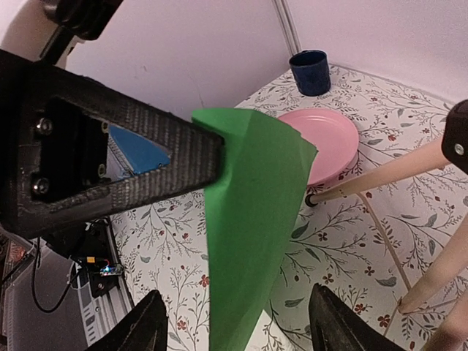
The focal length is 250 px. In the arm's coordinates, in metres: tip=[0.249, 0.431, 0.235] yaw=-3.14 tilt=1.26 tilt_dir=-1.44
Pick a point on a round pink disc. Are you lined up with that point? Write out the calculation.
Round pink disc: at (324, 127)
Going straight down, the gripper lands at: (308, 343)
Offset right in the image ≈ 0.104 m
Offset up in the image ≈ 0.355 m
Image right, in the arm's axes = (cos(yaw), sin(yaw)) = (cos(-3.14), sin(-3.14)) = (-1.000, -0.002)
Image up, in the arm's axes = (-sin(yaw), cos(yaw)) = (0.002, -1.000)
Move = offset right * image right + offset up * image up = 0.104 * (-1.000, -0.002) + 0.355 * (0.002, -1.000) = (-0.103, -0.355) m
New position = tip + move = (0.249, 0.431) + (-0.103, -0.355) = (0.146, 0.076) m
Length of the move = sqrt((-0.103)^2 + (-0.355)^2) = 0.370 m
Lined up (within 0.02 m)? 0.370 >= 0.02, so no
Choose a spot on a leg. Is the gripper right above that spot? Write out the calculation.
Leg: at (426, 159)
Going straight down, the gripper lands at: (308, 343)
Offset right in the image ≈ 0.096 m
Offset up in the image ≈ 0.038 m
Image right, in the arm's axes = (cos(yaw), sin(yaw)) = (cos(-3.14), sin(-3.14)) = (-1.000, -0.002)
Image up, in the arm's axes = (-sin(yaw), cos(yaw)) = (0.002, -1.000)
Move = offset right * image right + offset up * image up = 0.096 * (-1.000, -0.002) + 0.038 * (0.002, -1.000) = (-0.096, -0.038) m
New position = tip + move = (0.249, 0.431) + (-0.096, -0.038) = (0.153, 0.393) m
Length of the move = sqrt((-0.096)^2 + (-0.038)^2) = 0.103 m
Lined up (within 0.02 m)? 0.103 >= 0.02, so no
